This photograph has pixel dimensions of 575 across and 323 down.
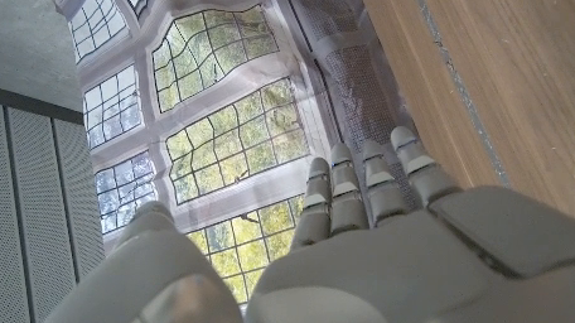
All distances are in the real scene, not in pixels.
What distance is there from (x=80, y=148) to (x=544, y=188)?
6.222 feet

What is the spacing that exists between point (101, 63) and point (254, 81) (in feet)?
1.709

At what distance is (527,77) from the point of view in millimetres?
200

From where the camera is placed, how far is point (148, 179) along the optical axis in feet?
2.355

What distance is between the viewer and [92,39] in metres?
0.862

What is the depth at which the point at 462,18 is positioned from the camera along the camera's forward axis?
259 millimetres

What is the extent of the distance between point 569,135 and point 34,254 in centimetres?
169.4

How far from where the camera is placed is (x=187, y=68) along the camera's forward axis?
68.9 centimetres

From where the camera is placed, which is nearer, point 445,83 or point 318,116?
point 445,83

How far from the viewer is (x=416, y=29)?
1.239 ft

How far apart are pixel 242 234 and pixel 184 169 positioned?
204mm

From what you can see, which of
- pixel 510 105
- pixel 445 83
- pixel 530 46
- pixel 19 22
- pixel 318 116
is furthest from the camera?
pixel 19 22

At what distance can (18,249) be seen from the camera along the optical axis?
1.199 meters

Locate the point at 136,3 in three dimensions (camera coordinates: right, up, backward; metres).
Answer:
(-0.383, 0.371, -0.743)

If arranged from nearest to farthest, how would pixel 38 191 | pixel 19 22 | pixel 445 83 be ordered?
pixel 445 83 → pixel 19 22 → pixel 38 191

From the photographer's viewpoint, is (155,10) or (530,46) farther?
(155,10)

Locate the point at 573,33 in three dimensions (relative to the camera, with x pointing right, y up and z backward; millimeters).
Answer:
(162, 67, -153)

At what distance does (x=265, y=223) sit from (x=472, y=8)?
0.459 meters

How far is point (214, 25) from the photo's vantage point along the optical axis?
64.3cm

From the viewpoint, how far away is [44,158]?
1414mm

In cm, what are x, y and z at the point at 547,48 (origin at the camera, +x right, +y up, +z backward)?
(16.8, 6.7, -17.4)

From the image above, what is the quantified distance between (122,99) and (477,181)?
818 mm

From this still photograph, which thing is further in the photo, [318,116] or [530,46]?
[318,116]
